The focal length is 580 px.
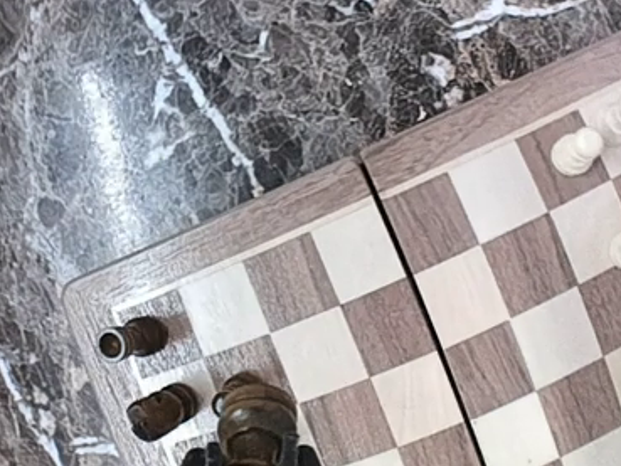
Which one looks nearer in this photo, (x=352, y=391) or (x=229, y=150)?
(x=352, y=391)

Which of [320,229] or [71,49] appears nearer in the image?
[320,229]

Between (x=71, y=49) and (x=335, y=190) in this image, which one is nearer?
(x=335, y=190)

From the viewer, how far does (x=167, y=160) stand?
26.2cm

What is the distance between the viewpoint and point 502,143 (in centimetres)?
21.4

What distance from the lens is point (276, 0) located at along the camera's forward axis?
25.8cm

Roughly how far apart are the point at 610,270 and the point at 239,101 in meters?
0.18

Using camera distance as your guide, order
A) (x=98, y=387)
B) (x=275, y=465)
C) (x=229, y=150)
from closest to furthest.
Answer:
(x=275, y=465) < (x=98, y=387) < (x=229, y=150)

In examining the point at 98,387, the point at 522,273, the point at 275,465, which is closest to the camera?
the point at 275,465

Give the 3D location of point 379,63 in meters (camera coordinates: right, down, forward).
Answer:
(0.032, -0.075, 0.249)

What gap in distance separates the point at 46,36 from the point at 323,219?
187 millimetres

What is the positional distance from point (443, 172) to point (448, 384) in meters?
0.08

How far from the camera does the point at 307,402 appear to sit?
0.725 ft

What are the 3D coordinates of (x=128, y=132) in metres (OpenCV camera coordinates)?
(-0.088, -0.048, 0.266)

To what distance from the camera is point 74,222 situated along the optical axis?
26.8 centimetres

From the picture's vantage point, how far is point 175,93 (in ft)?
0.86

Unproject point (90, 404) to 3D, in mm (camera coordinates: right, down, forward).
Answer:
(-106, 87, 262)

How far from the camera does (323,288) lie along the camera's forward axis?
222 millimetres

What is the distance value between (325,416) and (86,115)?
18.4 centimetres

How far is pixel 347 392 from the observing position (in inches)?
8.62

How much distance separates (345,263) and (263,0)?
132 mm

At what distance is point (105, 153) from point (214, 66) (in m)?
0.07

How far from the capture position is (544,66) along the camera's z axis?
0.701ft
